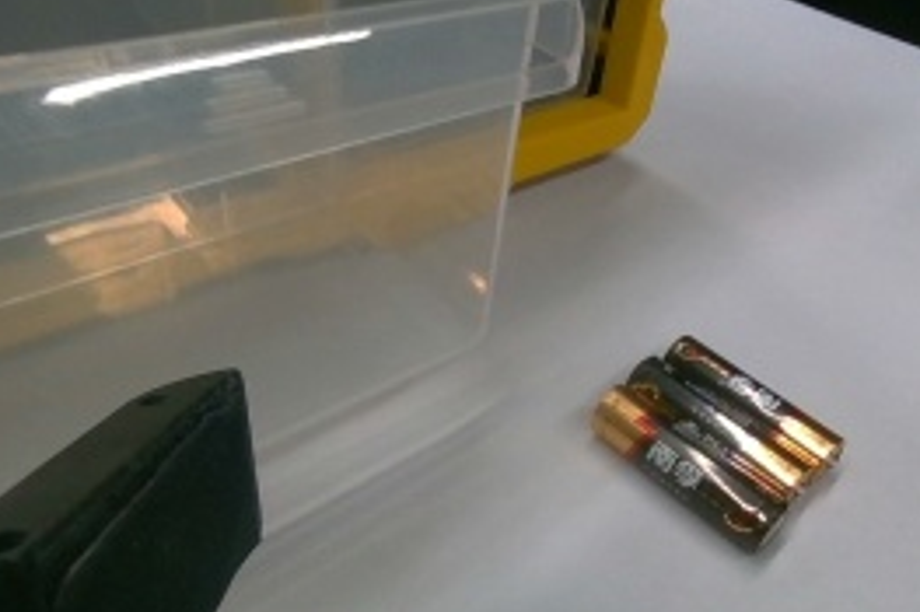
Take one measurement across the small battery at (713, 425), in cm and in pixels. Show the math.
True size ≈ 5.0 cm
Edge pixels: (632, 371), (803, 485)
Size in the image = √((803 − 632)² + (485 − 371)²) = 206 px
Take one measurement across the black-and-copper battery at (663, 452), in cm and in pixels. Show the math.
True size ≈ 5.1 cm
Edge pixels: (599, 402), (772, 538)
Size in the image = √((772 − 599)² + (538 − 402)²) = 220 px
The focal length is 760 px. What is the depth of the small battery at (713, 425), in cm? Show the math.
Distance from the camera = focal length × true size / size in the image = 760 × 5.0 / 206 = 18.4 cm
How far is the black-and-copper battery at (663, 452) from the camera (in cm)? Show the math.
Distance from the camera = focal length × true size / size in the image = 760 × 5.1 / 220 = 17.6 cm
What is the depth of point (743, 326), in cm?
23.6
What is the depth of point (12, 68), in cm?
7.5
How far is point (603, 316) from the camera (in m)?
0.230
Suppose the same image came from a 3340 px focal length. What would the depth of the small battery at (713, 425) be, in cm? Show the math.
Distance from the camera = focal length × true size / size in the image = 3340 × 5.0 / 206 = 81.1 cm
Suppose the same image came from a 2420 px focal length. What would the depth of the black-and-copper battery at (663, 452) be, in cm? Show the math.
Distance from the camera = focal length × true size / size in the image = 2420 × 5.1 / 220 = 56.1 cm
